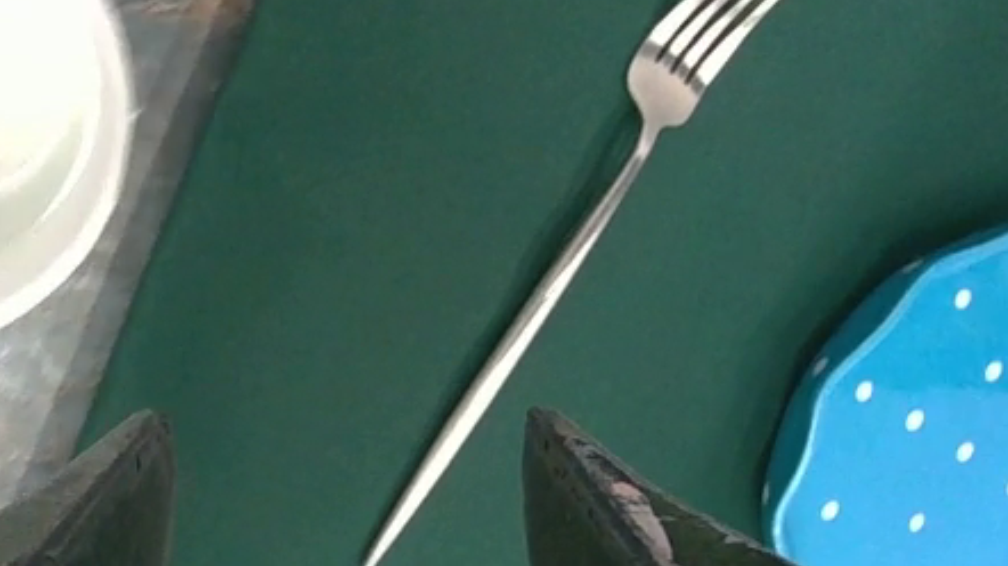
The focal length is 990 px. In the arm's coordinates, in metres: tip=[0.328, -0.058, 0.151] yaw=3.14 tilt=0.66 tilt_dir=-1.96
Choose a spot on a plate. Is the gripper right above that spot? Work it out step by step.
Plate: at (990, 434)
Spot straight below the gripper: (216, 259)
Offset right in the image ≈ 0.292 m
Offset up in the image ≈ -0.090 m
Image right, in the arm's axes = (cos(yaw), sin(yaw)) = (cos(3.14), sin(3.14)) = (-1.000, 0.002)
Image up, in the arm's axes = (-sin(yaw), cos(yaw)) = (-0.002, -1.000)
Move = offset right × image right + offset up × image up = 0.292 × (-1.000, 0.002) + (-0.090) × (-0.002, -1.000) = (-0.292, 0.091) m
Goal = tip + move = (0.328, -0.058) + (-0.292, 0.091) = (0.036, 0.033) m
Distance to move = √((-0.292)² + 0.091²) = 0.306 m
Lined up (within 0.02 m)? 0.306 ≥ 0.02, so no
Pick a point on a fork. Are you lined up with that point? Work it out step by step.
Fork: at (687, 49)
Spot straight below the gripper: (216, 259)
Offset right in the image ≈ 0.144 m
Offset up in the image ≈ 0.054 m
Image right, in the arm's axes = (cos(yaw), sin(yaw)) = (cos(3.14), sin(3.14)) = (-1.000, 0.002)
Image up, in the arm's axes = (-sin(yaw), cos(yaw)) = (-0.002, -1.000)
Move = offset right × image right + offset up × image up = 0.144 × (-1.000, 0.002) + 0.054 × (-0.002, -1.000) = (-0.144, -0.054) m
Goal = tip + move = (0.328, -0.058) + (-0.144, -0.054) = (0.184, -0.112) m
Distance to move = √((-0.144)² + (-0.054)²) = 0.154 m
Lined up (within 0.02 m)? 0.154 ≥ 0.02, so no
